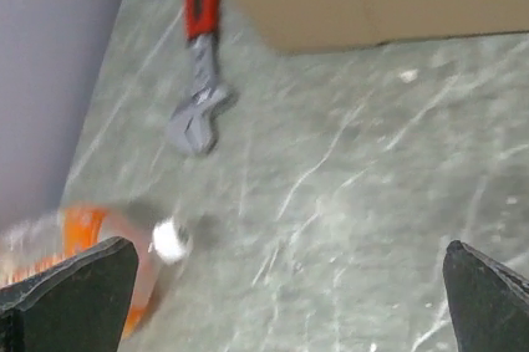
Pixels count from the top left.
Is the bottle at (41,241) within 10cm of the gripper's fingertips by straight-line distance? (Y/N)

N

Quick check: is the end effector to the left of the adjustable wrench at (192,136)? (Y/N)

N

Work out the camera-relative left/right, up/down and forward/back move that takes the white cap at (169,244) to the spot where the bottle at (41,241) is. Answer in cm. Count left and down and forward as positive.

(10.2, 0.0, 1.3)

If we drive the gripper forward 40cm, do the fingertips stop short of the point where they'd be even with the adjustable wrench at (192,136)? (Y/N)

N

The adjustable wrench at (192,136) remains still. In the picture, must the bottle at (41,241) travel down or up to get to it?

up

